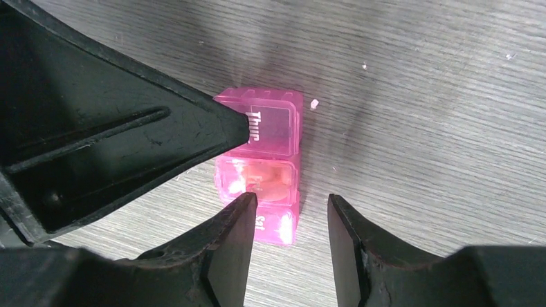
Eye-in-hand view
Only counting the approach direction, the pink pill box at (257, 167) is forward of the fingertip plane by 1 centimeter.
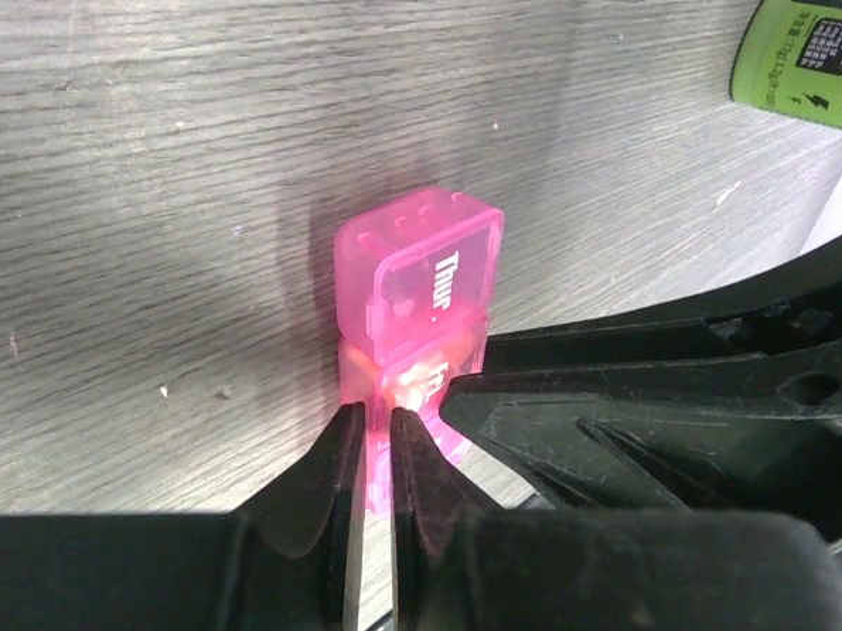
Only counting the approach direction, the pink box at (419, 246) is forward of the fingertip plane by 1 centimeter.
